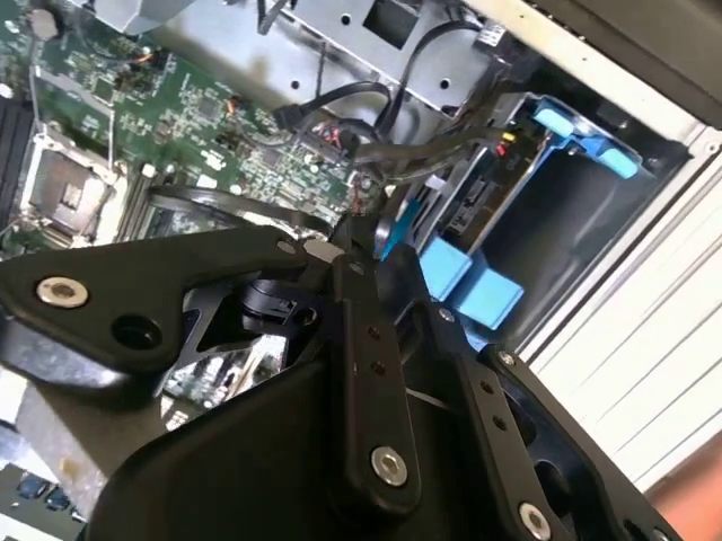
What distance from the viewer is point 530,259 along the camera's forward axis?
0.26m

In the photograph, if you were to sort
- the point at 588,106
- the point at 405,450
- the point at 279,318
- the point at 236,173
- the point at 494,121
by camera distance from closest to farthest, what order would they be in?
the point at 405,450, the point at 279,318, the point at 588,106, the point at 494,121, the point at 236,173

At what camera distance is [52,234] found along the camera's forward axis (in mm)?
378

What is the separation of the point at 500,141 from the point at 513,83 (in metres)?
0.04

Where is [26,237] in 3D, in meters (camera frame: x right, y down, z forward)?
(-0.288, -0.028, 0.381)

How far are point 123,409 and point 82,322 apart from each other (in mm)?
14

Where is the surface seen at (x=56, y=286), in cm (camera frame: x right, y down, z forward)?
(-4.6, 0.3, 6.7)

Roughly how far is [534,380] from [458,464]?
0.136ft

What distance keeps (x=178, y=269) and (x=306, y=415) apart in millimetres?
36

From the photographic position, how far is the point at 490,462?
7.1cm

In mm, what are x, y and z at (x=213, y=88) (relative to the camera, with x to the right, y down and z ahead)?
(-107, -133, 326)

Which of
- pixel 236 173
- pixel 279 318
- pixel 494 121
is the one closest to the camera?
pixel 279 318

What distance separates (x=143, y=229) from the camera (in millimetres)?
358

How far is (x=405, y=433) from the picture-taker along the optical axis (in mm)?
71

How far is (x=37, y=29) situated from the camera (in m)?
0.32

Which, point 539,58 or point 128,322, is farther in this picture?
point 539,58

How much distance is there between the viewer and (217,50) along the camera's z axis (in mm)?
326

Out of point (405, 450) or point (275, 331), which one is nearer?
point (405, 450)

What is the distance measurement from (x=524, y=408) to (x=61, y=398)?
0.09 meters

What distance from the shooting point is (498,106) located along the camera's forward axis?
0.724ft

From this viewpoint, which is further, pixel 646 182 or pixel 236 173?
pixel 236 173

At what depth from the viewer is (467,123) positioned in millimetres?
243

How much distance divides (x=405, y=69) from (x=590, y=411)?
1.168ft
